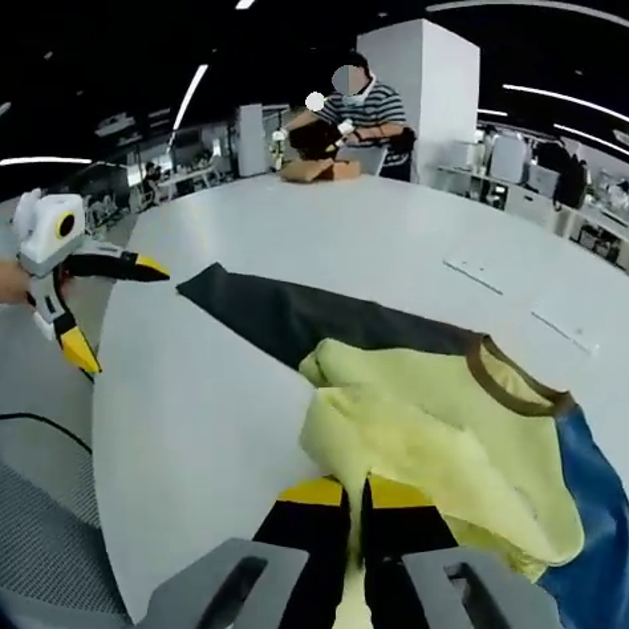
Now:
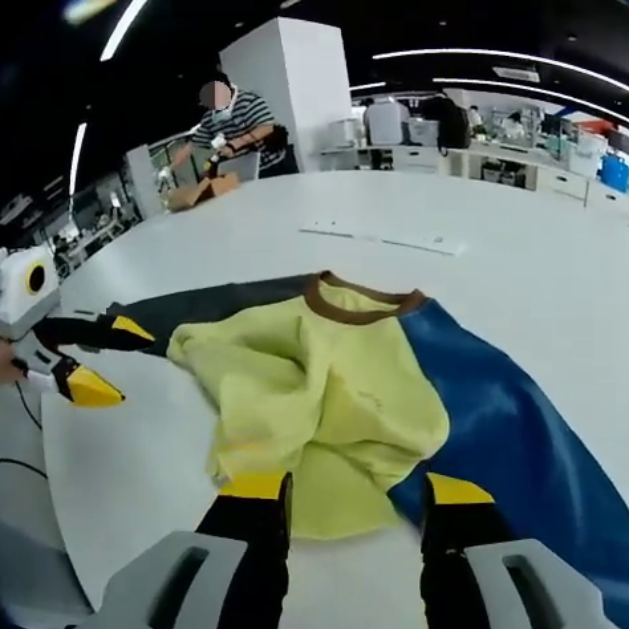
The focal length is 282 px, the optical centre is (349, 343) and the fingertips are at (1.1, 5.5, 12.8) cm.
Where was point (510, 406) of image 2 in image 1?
[613, 530]
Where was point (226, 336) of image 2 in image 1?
[375, 371]
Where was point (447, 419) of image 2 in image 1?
[583, 538]
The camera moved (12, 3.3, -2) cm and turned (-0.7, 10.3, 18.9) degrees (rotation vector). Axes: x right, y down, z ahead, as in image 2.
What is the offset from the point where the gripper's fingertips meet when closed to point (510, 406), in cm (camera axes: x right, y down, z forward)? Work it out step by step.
In image 1: (613, 530)
Lens distortion: too large to triangulate
Estimated depth: about 18.0 cm
Right of the camera: about 11.8 cm
Down from the camera: about 4.7 cm
Offset = (right, down, depth) - fingertips = (11.8, 4.7, 18.0) - (1.1, 5.5, 12.8) = (10.7, -0.8, 5.2) cm
Between the fingers? no
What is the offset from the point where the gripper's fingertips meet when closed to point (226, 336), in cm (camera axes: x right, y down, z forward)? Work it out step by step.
In image 1: (375, 371)
Lens distortion: too large to triangulate
Estimated depth: about 25.7 cm
Right of the camera: about -12.1 cm
Down from the camera: about -0.7 cm
Offset = (right, down, depth) - fingertips = (-12.1, -0.7, 25.7) - (1.1, 5.5, 12.8) = (-13.2, -6.2, 12.9) cm
Between the fingers? no
